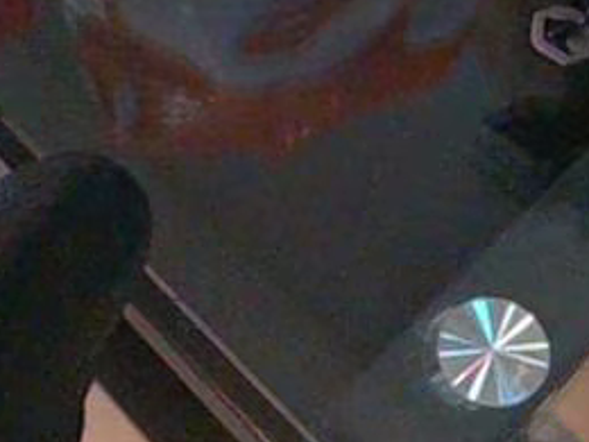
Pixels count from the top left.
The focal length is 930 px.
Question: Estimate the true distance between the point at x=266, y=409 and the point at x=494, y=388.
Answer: approximately 0.065 m

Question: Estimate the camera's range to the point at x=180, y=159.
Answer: approximately 0.289 m

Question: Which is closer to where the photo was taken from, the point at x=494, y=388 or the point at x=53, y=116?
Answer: the point at x=494, y=388

